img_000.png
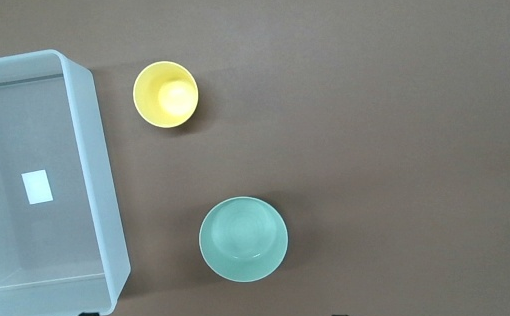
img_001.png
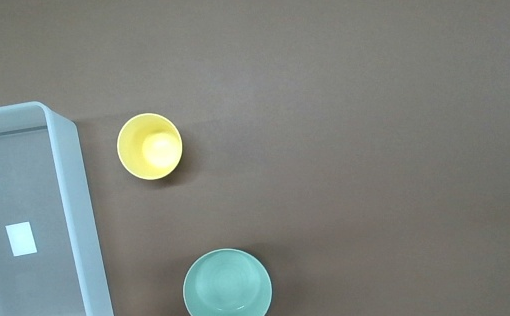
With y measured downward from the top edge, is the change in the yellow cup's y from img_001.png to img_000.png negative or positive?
negative
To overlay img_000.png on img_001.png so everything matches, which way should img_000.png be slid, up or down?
down
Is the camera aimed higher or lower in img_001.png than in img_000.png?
higher
